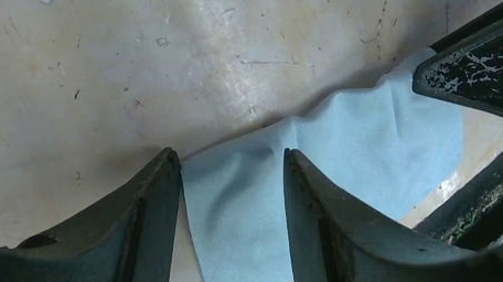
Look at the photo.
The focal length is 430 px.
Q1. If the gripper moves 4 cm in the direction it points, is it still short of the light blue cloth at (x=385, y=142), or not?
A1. no

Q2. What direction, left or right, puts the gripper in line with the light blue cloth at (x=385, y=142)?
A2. Horizontally, the light blue cloth at (x=385, y=142) is offset from the gripper to the right.

